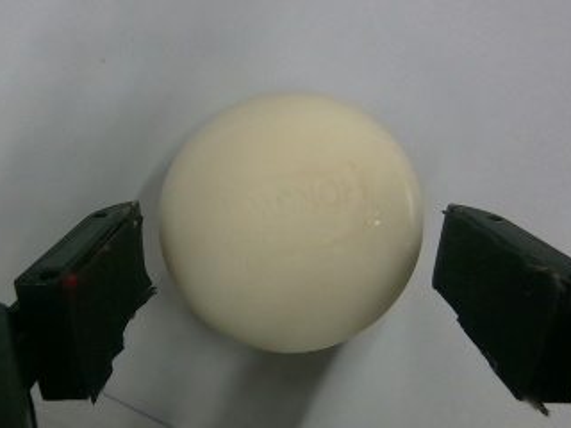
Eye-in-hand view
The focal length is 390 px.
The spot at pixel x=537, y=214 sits 138 mm from the camera.
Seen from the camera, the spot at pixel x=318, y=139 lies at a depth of 94 mm.
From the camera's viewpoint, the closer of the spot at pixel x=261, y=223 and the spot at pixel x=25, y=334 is the spot at pixel x=25, y=334.
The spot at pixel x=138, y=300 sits 86 mm from the camera.
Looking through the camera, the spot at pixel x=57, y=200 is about 123 mm away.
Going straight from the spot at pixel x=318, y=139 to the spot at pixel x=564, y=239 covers 101 mm.
